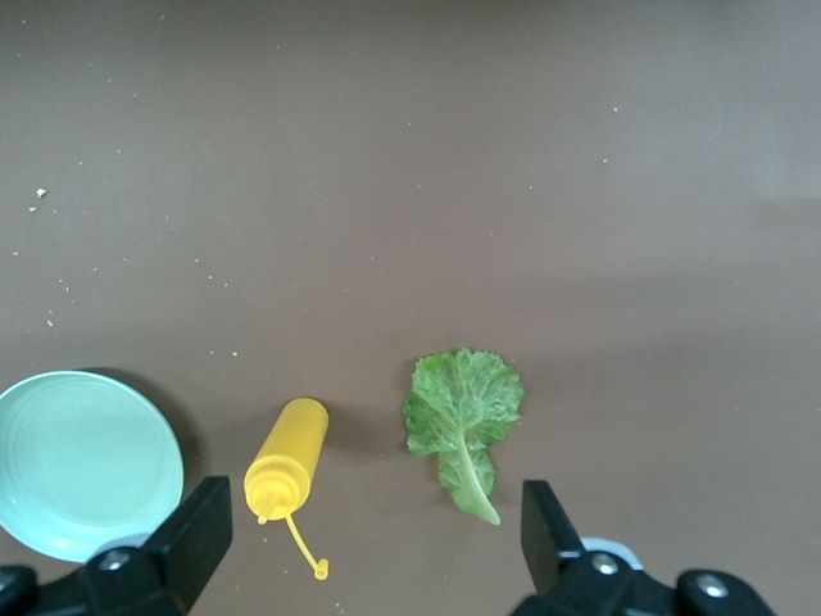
- Camera-frame coordinates of the lettuce (x right, y up, z backward), in inches?
= [2.0, -3.3, -18.8]
- In the camera frame (x right, y up, z backward), what are the coordinates of the bottle if the origin is placed at the point where the gripper's fingertips meet? Use inches.
= [-3.3, -2.1, -7.3]
